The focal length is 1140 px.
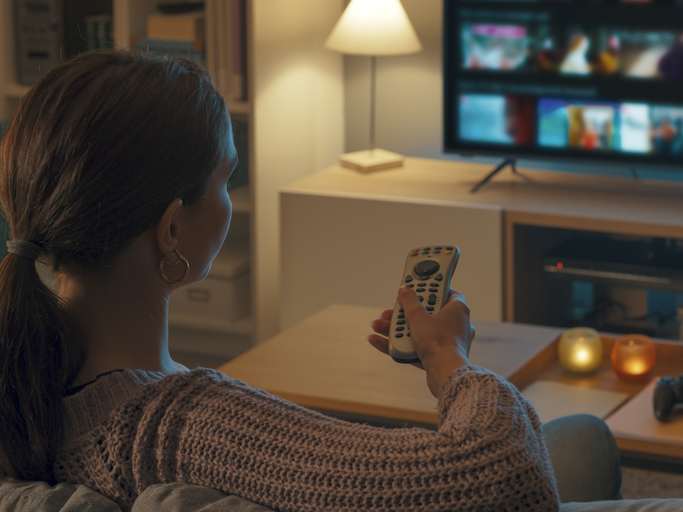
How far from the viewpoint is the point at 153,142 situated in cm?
102

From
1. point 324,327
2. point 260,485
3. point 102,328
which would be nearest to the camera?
point 260,485

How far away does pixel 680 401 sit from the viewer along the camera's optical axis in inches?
81.9

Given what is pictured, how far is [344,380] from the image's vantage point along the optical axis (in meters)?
2.27

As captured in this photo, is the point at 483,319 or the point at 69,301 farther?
the point at 483,319

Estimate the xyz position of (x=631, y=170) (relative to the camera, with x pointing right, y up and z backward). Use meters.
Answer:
(0.92, 0.27, -3.57)

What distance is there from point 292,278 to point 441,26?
0.98 m

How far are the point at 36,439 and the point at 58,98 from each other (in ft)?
0.99

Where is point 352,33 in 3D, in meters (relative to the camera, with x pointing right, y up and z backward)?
(0.03, 0.67, -3.43)

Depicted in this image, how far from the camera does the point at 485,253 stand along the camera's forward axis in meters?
3.28

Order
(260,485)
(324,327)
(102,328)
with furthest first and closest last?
(324,327) > (102,328) > (260,485)

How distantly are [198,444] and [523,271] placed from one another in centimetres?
248

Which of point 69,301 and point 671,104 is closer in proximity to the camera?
point 69,301

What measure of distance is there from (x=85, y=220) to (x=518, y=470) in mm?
454

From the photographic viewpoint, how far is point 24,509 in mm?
945

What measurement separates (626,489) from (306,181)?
1441mm

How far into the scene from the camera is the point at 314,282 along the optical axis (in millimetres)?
3535

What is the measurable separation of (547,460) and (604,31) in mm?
2617

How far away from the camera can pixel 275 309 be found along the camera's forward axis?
374cm

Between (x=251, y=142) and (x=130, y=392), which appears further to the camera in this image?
(x=251, y=142)

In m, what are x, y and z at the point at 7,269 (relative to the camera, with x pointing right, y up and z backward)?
(-0.31, -0.01, -1.06)

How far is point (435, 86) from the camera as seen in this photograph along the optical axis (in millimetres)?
3806

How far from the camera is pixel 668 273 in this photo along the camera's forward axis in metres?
3.21
